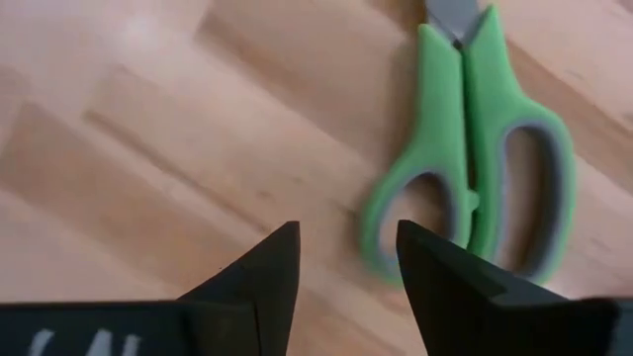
[request] Gripper needs to go left or right to reach the green-handled scissors seen at (475, 157)?
[reply] Right.
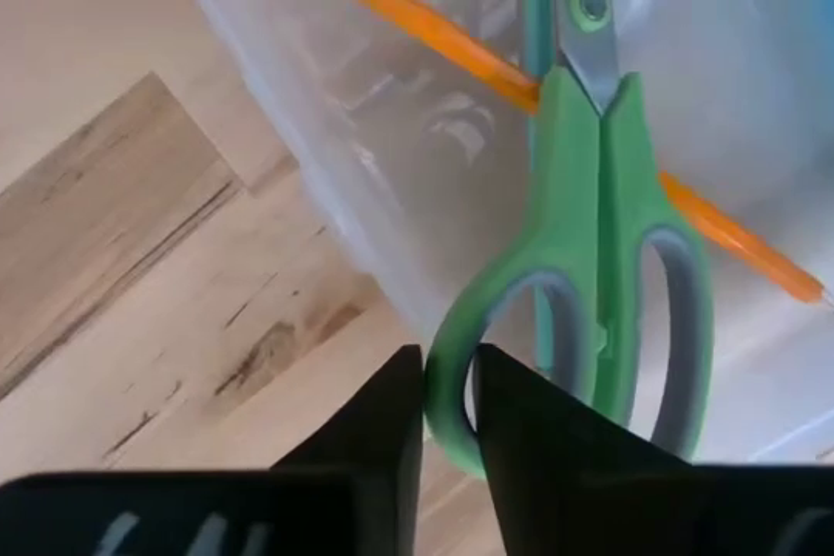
[request] Gripper needs to go left or right to reach the orange pencil seen at (712, 232)?
[reply] Right.
